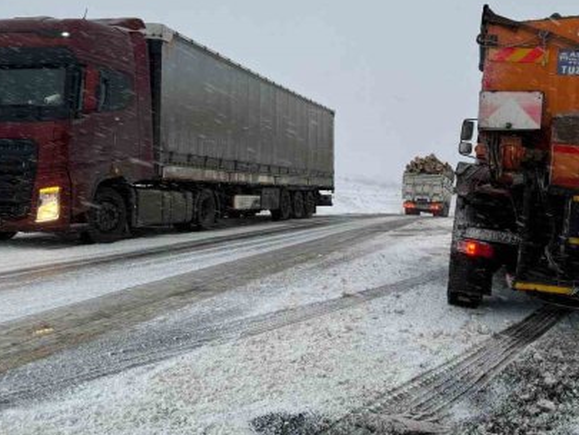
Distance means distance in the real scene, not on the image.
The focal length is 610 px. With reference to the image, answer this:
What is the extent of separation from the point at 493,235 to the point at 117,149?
781cm

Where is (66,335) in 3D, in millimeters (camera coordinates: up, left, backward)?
(-835, 1568, -4531)

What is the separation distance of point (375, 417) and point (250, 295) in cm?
325

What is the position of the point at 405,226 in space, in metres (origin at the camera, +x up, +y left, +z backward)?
(-0.28, -3.41, -17.69)

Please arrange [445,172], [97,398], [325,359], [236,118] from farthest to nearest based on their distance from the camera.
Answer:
1. [445,172]
2. [236,118]
3. [325,359]
4. [97,398]

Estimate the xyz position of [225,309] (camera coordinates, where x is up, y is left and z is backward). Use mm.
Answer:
(-806, 552, -5441)

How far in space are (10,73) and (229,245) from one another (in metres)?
4.53

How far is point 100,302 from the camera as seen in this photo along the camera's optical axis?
5716mm

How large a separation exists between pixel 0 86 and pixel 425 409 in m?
9.57

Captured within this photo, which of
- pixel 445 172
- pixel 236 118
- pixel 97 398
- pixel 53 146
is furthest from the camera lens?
pixel 445 172

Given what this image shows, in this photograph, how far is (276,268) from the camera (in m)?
8.08

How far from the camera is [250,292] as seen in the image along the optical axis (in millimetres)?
6287

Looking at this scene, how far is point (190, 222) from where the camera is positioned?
14.7 meters

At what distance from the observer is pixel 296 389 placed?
3.35 metres

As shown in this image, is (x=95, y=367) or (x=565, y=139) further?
(x=565, y=139)

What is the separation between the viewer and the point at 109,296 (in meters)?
5.98

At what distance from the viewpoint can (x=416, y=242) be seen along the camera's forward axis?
1223 centimetres

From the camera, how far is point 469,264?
580cm

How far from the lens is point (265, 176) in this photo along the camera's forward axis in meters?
17.9

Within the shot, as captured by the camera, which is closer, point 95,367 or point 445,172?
point 95,367

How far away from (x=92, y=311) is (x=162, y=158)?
25.2 feet

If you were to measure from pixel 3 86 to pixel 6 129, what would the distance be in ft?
2.57

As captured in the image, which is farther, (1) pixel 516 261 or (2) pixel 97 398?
(1) pixel 516 261
